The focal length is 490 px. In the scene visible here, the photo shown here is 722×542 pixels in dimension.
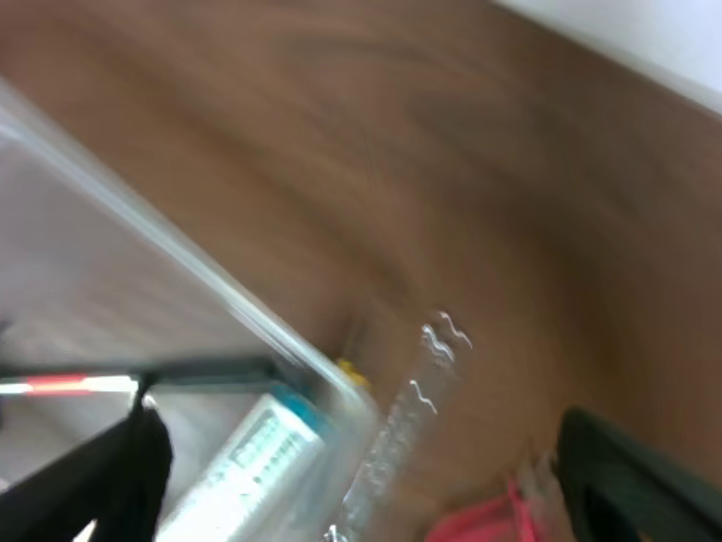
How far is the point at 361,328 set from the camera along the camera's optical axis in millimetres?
311

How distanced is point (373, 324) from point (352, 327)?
0.014m

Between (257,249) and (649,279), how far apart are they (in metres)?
0.265

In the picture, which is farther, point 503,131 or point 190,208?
point 503,131

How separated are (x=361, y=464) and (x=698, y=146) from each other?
32.2 centimetres

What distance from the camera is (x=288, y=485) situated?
29.3 centimetres

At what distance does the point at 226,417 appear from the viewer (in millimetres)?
296

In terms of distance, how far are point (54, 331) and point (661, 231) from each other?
402 millimetres

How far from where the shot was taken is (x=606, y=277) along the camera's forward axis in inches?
13.01

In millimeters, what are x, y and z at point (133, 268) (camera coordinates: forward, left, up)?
(301, 141, 1)

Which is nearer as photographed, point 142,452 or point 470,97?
point 142,452

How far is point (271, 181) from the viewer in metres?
0.316

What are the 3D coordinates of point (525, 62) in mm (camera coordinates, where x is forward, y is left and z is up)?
(341, -116, 146)

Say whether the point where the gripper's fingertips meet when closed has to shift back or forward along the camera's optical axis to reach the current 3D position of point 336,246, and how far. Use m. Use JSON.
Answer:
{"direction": "forward", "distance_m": 0.220}

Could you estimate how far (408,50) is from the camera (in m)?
0.334

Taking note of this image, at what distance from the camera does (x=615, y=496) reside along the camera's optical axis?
73 millimetres

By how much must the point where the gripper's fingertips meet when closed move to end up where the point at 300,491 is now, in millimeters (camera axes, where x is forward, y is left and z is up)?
(201, 37, -100)

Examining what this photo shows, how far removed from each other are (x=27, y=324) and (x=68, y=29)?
0.190 m

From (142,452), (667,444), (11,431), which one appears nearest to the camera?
(142,452)

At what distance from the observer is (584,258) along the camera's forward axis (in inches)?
13.01

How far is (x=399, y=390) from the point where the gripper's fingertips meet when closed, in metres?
0.219

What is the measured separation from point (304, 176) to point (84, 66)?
15.8cm

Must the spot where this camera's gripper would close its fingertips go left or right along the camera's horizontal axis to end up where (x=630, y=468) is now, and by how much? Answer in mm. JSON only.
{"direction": "right", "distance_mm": 40}

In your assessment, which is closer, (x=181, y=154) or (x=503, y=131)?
(x=181, y=154)

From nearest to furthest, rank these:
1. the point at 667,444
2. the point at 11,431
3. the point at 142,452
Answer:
the point at 142,452
the point at 11,431
the point at 667,444

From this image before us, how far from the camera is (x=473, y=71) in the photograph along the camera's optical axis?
1.105 feet

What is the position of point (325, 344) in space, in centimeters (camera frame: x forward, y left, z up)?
(30.7, 2.2, -4.6)
